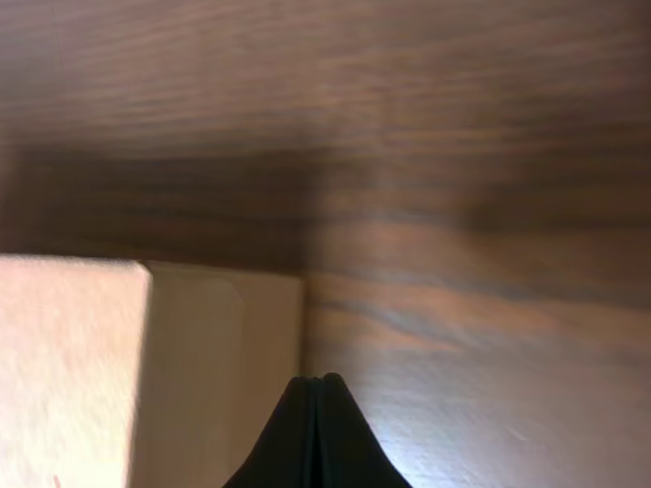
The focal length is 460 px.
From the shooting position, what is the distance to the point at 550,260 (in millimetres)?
171

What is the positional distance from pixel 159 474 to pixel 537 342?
0.440ft

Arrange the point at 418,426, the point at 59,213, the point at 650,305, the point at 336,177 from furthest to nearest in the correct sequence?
the point at 59,213 → the point at 336,177 → the point at 418,426 → the point at 650,305

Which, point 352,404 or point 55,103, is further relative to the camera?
point 55,103

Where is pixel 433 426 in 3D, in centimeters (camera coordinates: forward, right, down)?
(17.8, 4.2, 7.1)

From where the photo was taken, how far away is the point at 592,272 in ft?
0.544

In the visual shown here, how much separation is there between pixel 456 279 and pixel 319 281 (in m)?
0.057

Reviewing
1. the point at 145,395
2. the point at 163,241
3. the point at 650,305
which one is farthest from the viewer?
the point at 163,241

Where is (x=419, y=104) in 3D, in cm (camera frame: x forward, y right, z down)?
(19.4, 4.0, -5.9)

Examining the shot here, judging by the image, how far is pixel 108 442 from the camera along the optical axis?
103mm

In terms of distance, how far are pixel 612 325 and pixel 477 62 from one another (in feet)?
0.373

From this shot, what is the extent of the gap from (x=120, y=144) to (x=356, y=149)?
0.134m

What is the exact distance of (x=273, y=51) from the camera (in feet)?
0.724

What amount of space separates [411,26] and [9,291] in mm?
182

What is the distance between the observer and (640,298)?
0.525 ft

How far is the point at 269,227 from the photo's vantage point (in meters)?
0.211

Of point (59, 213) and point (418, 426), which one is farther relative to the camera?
point (59, 213)

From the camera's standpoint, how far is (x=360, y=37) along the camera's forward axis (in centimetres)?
20.6

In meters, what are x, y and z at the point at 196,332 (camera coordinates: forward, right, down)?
(0.123, -0.035, 0.024)

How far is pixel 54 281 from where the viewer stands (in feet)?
0.378

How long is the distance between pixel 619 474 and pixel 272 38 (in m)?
0.229

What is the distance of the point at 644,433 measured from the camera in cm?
15.5

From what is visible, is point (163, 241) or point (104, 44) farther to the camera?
point (104, 44)
